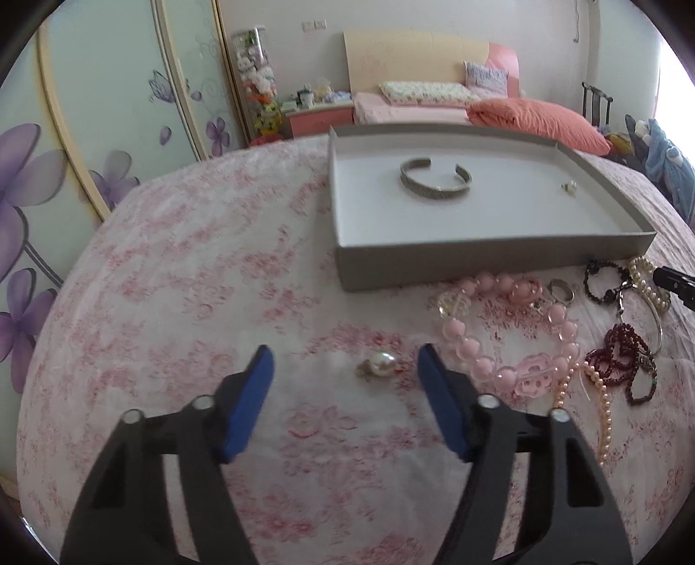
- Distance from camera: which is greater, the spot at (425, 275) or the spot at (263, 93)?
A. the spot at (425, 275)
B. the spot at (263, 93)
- B
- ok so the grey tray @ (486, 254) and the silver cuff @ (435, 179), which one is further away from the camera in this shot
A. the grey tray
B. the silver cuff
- B
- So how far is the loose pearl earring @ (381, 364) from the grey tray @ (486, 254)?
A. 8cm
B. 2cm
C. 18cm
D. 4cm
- A
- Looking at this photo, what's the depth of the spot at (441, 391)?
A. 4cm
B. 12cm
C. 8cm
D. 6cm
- C
